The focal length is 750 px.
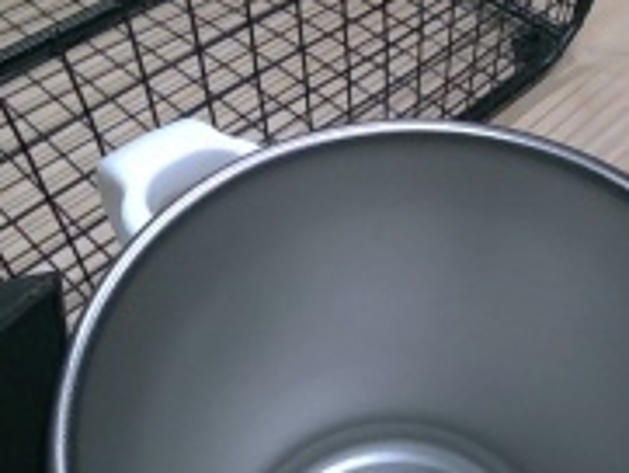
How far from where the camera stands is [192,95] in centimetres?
27.1

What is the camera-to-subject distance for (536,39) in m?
0.280

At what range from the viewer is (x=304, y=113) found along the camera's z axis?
26.3 cm

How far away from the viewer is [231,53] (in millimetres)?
284

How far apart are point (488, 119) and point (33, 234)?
0.152 metres

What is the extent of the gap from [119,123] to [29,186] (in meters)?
0.035

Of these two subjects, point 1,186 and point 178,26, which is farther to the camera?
point 178,26

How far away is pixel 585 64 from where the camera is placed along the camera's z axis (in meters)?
0.277

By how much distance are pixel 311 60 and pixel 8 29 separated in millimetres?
118

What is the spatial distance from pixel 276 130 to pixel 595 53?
127 mm

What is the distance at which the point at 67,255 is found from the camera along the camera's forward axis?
22.7 centimetres

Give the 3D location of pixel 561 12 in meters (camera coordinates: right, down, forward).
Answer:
(0.094, -0.085, 0.282)

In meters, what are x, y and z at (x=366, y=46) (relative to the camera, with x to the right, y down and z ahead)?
(0.020, -0.071, 0.286)

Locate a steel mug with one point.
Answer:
(429, 419)

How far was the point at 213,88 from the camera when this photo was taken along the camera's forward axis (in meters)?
0.274

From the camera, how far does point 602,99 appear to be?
265 millimetres
